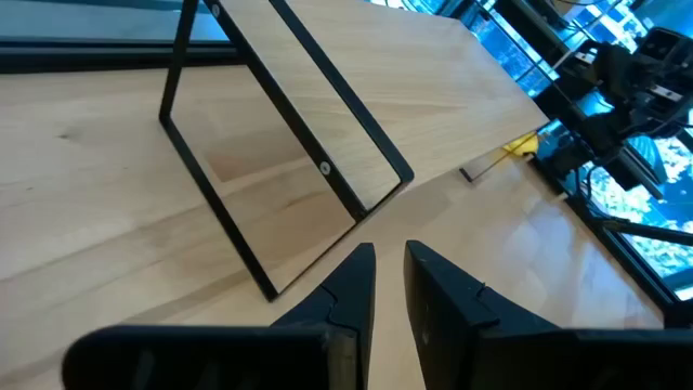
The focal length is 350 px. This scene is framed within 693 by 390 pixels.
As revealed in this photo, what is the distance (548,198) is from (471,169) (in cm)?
23.9

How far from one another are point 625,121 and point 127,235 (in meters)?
0.713

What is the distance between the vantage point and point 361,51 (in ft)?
0.945

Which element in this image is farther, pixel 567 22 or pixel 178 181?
pixel 567 22

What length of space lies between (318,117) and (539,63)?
41.65 inches

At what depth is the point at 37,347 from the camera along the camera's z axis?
20.5 centimetres

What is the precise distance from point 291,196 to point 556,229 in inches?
21.73

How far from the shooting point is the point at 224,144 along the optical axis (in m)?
0.355

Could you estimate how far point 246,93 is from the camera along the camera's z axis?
0.413 m

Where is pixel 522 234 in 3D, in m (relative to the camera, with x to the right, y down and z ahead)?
(0.291, 0.059, 0.587)

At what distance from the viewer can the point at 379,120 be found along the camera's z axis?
246 millimetres

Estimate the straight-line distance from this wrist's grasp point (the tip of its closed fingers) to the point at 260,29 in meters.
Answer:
0.186

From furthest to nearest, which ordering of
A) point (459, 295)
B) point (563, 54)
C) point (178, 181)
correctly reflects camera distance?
point (563, 54) > point (178, 181) > point (459, 295)

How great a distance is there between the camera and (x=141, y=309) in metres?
0.241

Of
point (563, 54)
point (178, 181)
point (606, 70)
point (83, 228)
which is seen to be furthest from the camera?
point (563, 54)

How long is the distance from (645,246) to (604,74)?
0.423m

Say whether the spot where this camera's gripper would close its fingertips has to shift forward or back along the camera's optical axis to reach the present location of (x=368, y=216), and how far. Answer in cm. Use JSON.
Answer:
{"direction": "forward", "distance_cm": 8.0}

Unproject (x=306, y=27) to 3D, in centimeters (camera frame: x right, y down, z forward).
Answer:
(-3.2, -13.0, 26.4)

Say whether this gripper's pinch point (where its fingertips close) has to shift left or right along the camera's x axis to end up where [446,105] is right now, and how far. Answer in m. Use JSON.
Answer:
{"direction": "right", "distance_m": 0.079}

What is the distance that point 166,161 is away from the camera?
12.21 inches

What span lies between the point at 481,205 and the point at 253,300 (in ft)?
1.348

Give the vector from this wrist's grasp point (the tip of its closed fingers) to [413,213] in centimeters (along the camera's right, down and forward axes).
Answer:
(7.3, 0.0, 35.2)

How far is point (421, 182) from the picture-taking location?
0.234m

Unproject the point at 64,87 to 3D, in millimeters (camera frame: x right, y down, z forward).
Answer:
(-244, -96, 296)

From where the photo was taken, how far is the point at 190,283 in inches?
10.53

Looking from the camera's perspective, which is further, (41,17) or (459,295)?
(41,17)

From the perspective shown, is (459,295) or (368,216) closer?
(459,295)
